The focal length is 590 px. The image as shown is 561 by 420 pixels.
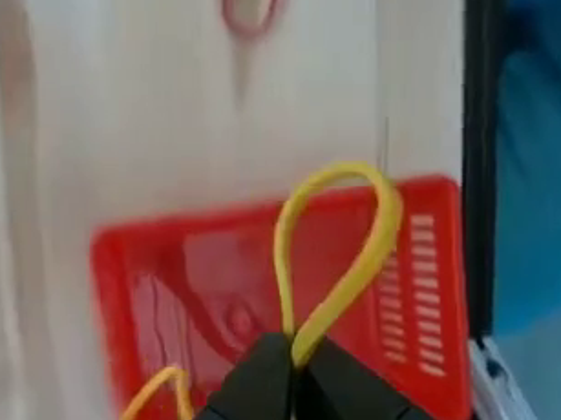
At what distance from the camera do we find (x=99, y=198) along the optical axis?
258 mm

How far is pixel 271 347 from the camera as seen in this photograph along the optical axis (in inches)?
3.77

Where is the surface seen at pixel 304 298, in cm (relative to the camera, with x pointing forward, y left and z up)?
(29.4, -1.1, -4.4)

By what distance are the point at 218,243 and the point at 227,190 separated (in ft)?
0.083

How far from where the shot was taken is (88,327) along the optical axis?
10.22 inches

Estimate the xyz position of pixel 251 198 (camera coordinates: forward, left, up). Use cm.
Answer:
(28.4, 1.4, 0.5)

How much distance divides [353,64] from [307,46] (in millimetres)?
25

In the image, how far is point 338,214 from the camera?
0.979 feet

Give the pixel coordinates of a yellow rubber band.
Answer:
(329, 262)

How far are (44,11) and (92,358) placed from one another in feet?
0.496

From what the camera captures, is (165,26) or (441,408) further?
(441,408)

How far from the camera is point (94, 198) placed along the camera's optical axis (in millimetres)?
257

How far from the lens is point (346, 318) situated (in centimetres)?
30.4

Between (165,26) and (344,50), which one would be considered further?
(344,50)

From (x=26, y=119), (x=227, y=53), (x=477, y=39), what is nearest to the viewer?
(x=26, y=119)

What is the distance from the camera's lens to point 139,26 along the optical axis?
0.260 metres

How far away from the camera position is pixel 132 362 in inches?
10.48
